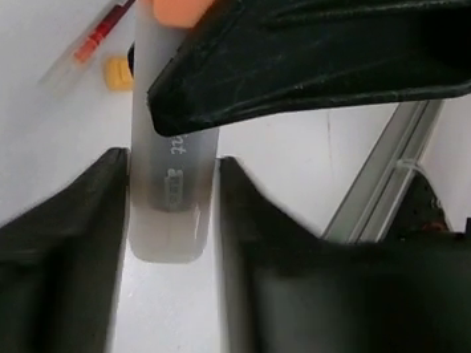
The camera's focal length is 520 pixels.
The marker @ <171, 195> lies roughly 1.0 centimeters from the fingertips.
